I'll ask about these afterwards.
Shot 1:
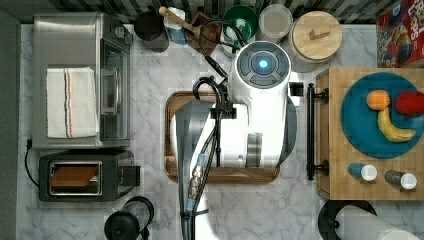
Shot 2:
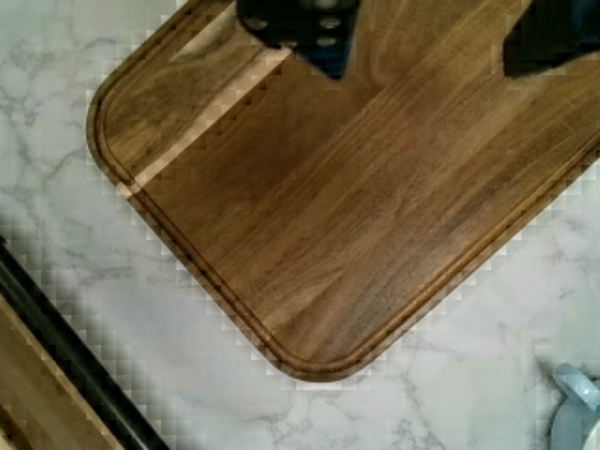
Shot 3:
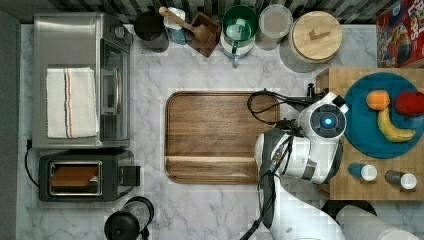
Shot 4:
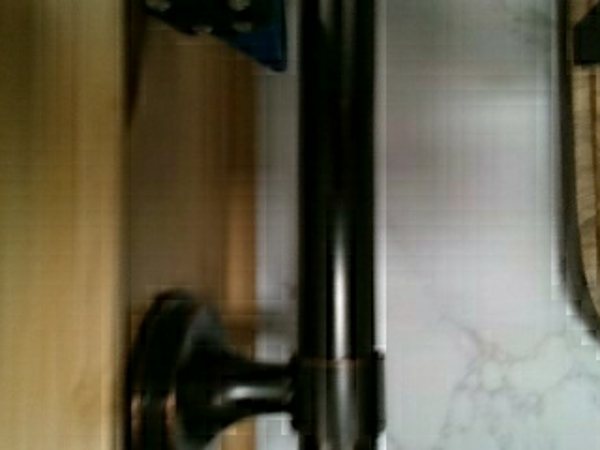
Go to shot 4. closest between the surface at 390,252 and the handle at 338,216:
The handle at 338,216
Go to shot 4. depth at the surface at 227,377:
15 cm
